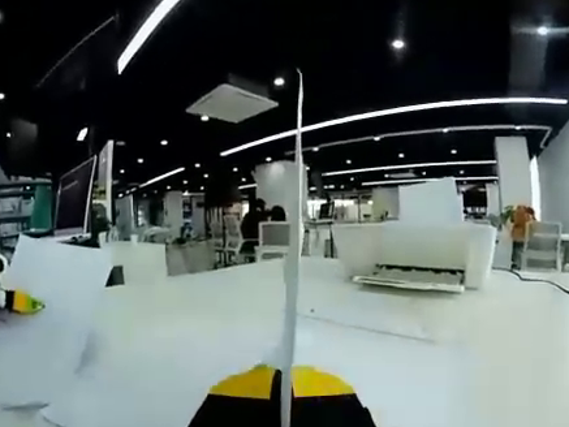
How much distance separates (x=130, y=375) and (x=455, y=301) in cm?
54.3

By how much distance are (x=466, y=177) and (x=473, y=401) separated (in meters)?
6.594

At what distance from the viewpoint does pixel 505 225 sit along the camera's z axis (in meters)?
2.372

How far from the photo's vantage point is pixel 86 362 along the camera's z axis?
23.3 cm

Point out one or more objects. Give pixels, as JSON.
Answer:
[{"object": "edge-on white paper sheet", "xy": [293, 253]}]

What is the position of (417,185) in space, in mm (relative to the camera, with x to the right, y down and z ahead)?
(461, -106, 878)

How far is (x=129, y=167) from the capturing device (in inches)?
206.82

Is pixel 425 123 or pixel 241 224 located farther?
pixel 425 123

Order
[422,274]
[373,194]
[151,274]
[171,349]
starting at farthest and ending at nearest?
[373,194]
[151,274]
[422,274]
[171,349]

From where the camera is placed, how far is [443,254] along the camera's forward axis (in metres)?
0.572

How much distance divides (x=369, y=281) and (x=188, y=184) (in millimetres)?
5388

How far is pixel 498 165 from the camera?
13.511 feet

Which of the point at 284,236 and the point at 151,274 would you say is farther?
the point at 284,236

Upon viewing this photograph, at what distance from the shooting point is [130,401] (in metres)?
0.179

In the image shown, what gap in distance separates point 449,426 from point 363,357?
0.487 feet

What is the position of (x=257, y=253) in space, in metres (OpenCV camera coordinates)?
(-0.329, 0.476, 3.274)

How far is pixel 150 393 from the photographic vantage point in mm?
198

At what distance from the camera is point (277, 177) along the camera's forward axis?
18.099 feet
